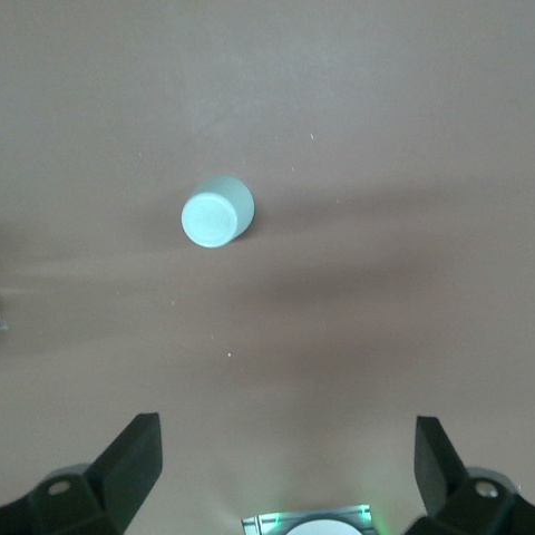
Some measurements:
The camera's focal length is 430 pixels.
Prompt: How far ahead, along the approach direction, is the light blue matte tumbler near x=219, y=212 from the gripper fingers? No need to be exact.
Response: Roughly 0.28 metres ahead of the tips.

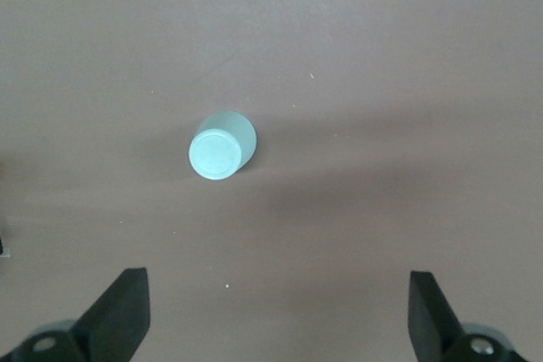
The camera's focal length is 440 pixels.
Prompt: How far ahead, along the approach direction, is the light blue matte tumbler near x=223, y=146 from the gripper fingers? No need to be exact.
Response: Roughly 0.31 metres ahead of the tips.

